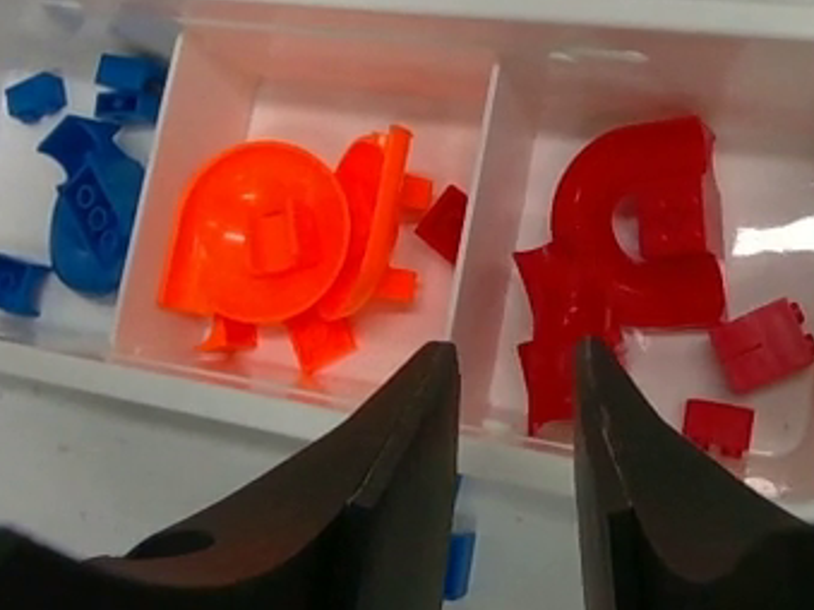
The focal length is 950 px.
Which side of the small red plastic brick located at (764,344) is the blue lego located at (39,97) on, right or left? left
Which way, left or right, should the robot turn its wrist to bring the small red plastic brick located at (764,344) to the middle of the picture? right
